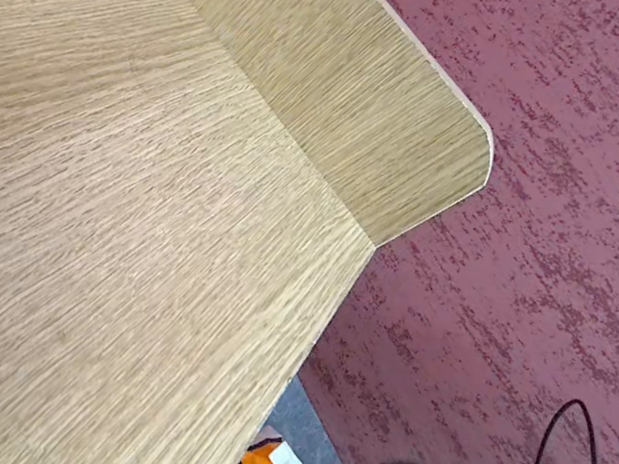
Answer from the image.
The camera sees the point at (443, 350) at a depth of 81 centimetres.
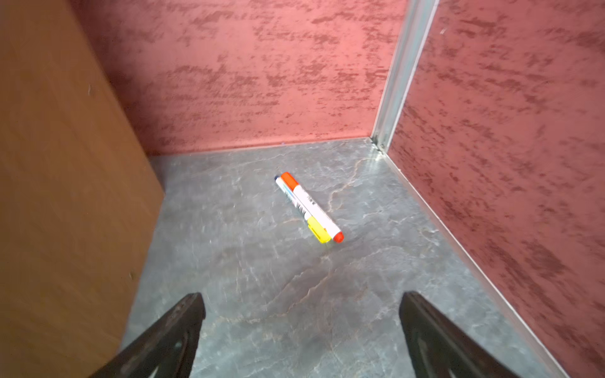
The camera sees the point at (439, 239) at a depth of 30 centimetres.
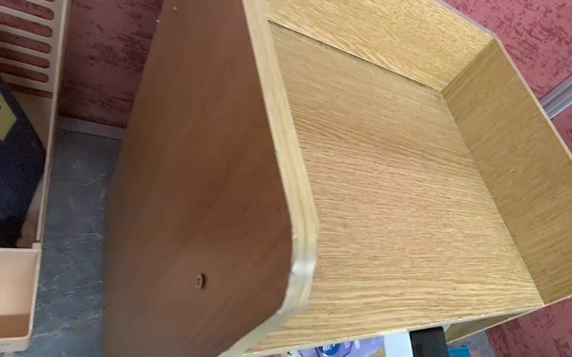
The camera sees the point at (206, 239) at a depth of 19 centimetres.
